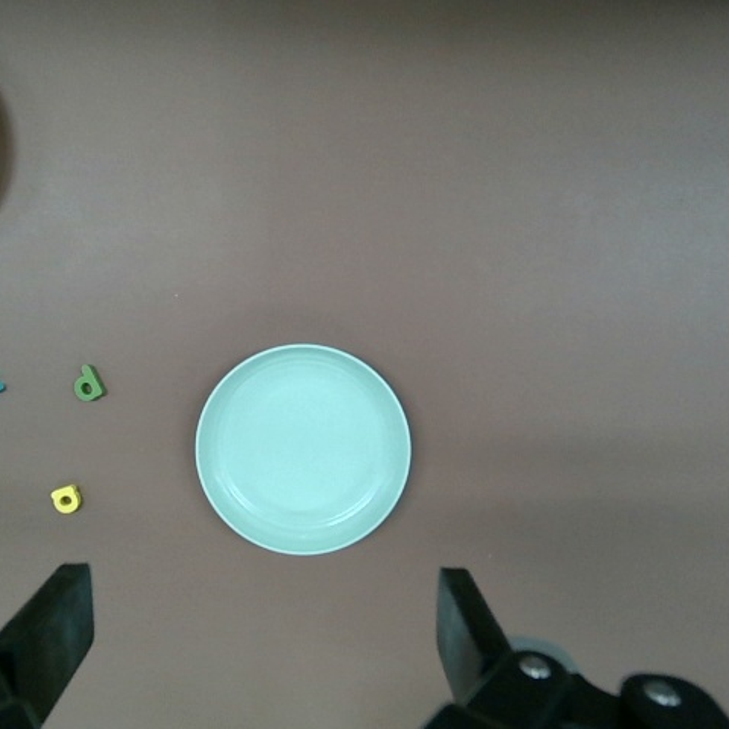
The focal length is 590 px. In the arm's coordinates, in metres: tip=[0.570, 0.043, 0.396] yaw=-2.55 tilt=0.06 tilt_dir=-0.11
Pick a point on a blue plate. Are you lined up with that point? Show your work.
Blue plate: at (302, 432)
Spot straight below the gripper: (313, 398)
Offset right in the picture: about -0.010 m
Offset up in the picture: about -0.033 m
Picture right, in the arm's axes = (cos(yaw), sin(yaw)) = (cos(-2.55), sin(-2.55)) = (-0.830, -0.558)
Picture up, in the arm's axes = (-sin(yaw), cos(yaw)) = (0.558, -0.830)
Move = offset right * picture right + offset up * picture up = -0.010 * (-0.830, -0.558) + (-0.033) * (0.558, -0.830) = (-0.010, 0.033) m
New position = tip + move = (0.570, 0.043) + (-0.010, 0.033) = (0.560, 0.076) m
Length of the move = sqrt((-0.010)^2 + 0.033^2) = 0.034 m
Lined up (within 0.02 m)? 0.034 >= 0.02, so no
